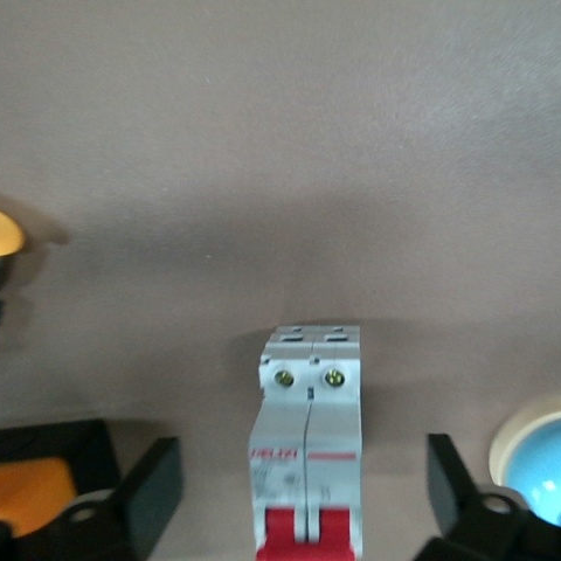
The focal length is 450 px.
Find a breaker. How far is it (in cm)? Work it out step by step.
Pixel: (307, 451)
Endpoints: (249, 442), (361, 442)
Size in the image = 361 - 249 = 112 px
Real size ≈ 3.5 cm
Distance = focal length × real size / size in the image = 450 × 3.5 / 112 = 14.1 cm
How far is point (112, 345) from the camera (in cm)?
20.7
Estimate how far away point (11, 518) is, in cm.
16.1
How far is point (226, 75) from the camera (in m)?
0.176
